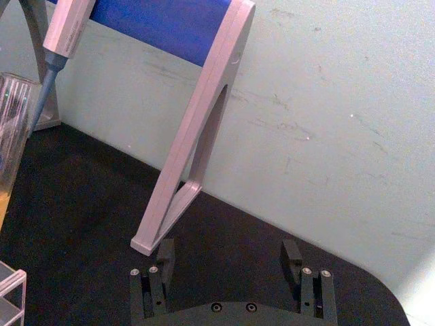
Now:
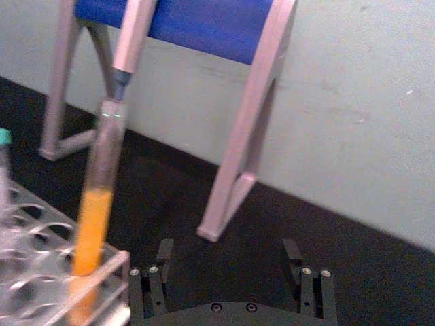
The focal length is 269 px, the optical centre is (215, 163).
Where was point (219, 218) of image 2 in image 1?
[155, 230]
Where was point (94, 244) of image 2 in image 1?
out of view
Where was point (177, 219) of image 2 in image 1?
[107, 228]
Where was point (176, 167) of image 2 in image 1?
[114, 170]
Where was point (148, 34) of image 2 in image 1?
[90, 16]
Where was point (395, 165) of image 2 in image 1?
[335, 184]
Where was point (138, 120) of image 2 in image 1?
[77, 114]
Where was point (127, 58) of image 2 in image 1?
[61, 37]
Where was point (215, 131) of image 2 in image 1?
[162, 135]
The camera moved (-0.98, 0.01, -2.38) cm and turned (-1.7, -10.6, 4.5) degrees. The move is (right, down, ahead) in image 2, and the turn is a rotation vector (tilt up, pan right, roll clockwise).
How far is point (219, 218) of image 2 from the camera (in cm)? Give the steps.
Match in image 1: (155, 230)
Lens distortion: small
Corrected for the turn = (155, 230) rotated by (1.7, 10.6, -4.5) degrees = (211, 223)
Disparity in x = 211 - 219 = -8 px, too small to triangulate
Depth ≈ 32.1 cm
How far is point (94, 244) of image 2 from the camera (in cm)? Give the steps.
Match in image 1: out of view, so can't triangulate
Depth ≈ 19.8 cm
